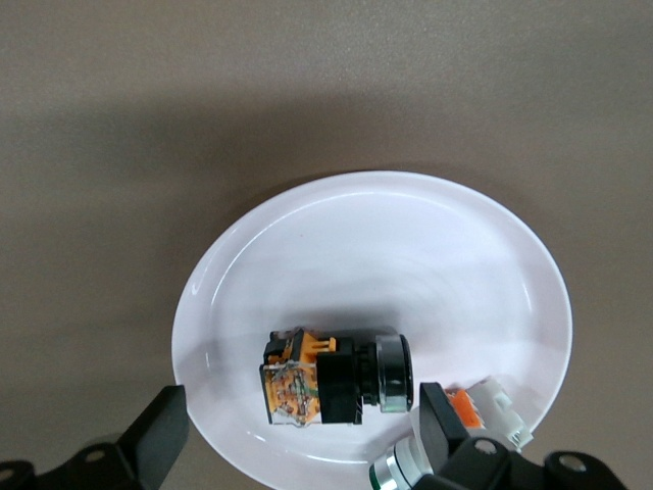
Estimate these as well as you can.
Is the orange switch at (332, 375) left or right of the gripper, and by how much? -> right: 1.2 centimeters
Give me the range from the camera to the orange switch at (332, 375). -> 17.3 centimeters
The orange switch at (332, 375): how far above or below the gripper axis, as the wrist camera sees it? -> up: 0.2 centimeters
